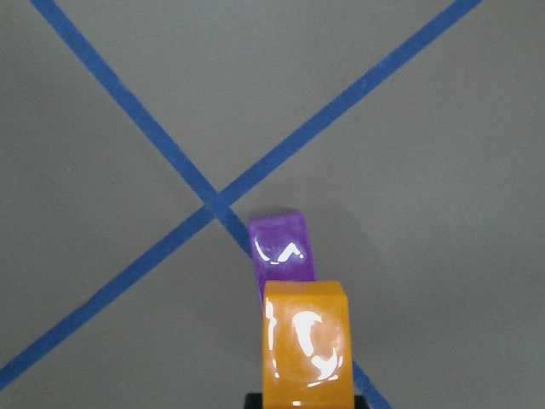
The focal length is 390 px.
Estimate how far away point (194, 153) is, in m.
0.225
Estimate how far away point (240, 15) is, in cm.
21.9
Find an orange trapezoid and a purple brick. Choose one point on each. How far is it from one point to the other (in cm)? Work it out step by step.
Orange trapezoid: at (306, 343), depth ≈ 14.6 cm
Purple brick: at (280, 248), depth ≈ 20.4 cm
Difference in the image plane ≈ 3.0 cm
Depth difference = 20.4 − 14.6 = 5.8 cm
Straight-line distance = √(difference in the image plane² + depth difference²) = √(3.0² + 5.8²) = 6.5 cm
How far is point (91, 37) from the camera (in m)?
0.217
